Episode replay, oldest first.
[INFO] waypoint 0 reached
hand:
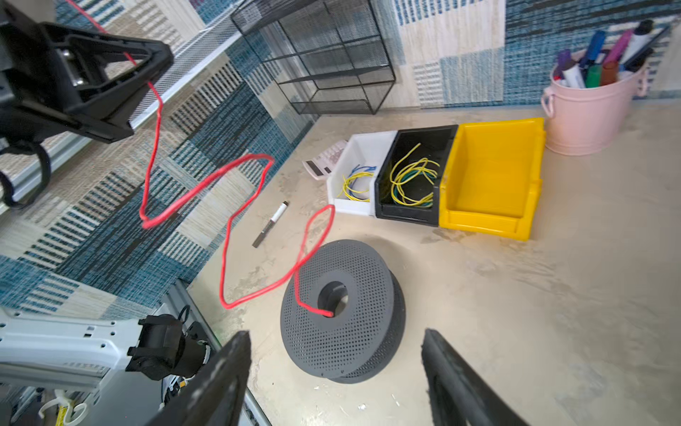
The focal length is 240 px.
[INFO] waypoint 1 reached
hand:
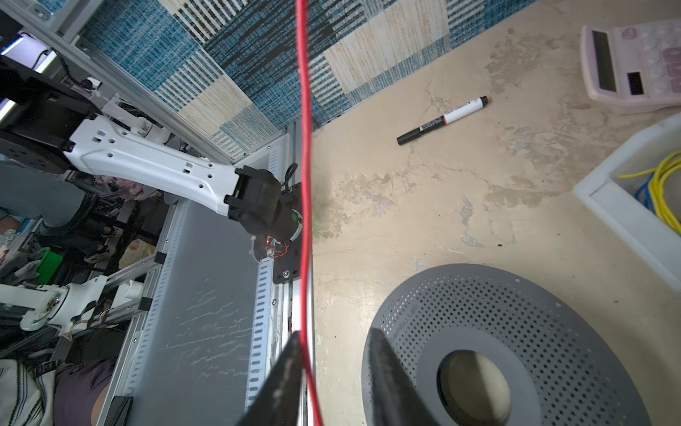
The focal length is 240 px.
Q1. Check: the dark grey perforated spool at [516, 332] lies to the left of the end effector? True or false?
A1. False

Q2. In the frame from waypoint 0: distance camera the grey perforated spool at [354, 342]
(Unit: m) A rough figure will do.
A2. About 0.33 m

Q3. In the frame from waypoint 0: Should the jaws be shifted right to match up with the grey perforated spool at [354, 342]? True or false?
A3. True

